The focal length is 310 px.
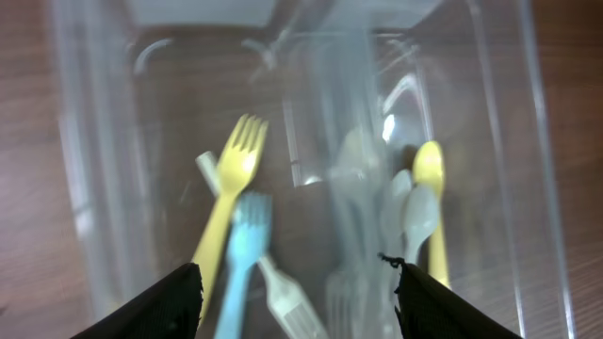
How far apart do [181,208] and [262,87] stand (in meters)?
0.113

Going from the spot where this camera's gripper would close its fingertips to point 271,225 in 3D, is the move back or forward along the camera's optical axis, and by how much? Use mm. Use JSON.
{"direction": "forward", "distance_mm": 150}

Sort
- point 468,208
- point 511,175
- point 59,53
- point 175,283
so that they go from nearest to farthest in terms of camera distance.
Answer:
point 175,283
point 59,53
point 468,208
point 511,175

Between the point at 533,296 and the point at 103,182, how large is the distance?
1.427 ft

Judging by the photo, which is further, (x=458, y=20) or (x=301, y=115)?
(x=458, y=20)

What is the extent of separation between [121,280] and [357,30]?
0.277 meters

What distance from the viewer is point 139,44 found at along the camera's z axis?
22.0 cm

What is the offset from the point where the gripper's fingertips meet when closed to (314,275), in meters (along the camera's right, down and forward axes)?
(0.010, 0.054, 0.160)

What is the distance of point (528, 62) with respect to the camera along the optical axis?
346mm

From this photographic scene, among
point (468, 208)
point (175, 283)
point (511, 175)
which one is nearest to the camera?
point (175, 283)

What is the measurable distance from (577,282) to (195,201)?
0.440m

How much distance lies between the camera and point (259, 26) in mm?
241

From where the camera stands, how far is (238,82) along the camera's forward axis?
0.242 metres

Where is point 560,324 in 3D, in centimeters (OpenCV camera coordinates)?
(29.5, 17.7, 34.8)

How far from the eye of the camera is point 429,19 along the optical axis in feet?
0.995

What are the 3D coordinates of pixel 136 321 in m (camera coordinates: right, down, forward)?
(-0.033, 0.030, 0.061)

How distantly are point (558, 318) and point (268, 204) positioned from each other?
0.365 metres

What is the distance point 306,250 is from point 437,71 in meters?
0.217

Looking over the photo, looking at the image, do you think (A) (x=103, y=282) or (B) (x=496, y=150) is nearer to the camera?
(A) (x=103, y=282)

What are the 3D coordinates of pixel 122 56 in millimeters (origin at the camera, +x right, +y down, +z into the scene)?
(-128, -82, 216)

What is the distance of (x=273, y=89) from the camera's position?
25.0 cm

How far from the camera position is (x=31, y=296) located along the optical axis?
19.4 cm

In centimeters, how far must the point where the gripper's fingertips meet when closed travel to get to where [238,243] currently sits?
14.1

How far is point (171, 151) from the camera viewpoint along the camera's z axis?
224mm

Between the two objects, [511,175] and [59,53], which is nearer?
[59,53]

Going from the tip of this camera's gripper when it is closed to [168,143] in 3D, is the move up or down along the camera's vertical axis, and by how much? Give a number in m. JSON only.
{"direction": "up", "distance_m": 0.053}

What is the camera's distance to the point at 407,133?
290mm
